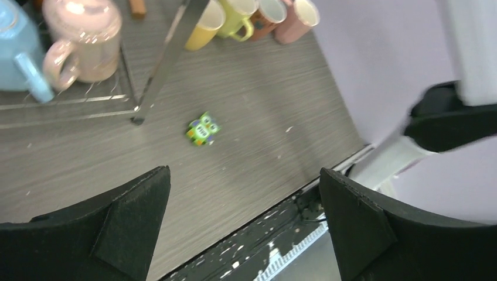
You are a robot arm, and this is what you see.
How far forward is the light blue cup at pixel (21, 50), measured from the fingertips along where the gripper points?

19.5 cm.

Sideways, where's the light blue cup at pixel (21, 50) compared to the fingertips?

27.0 cm left.

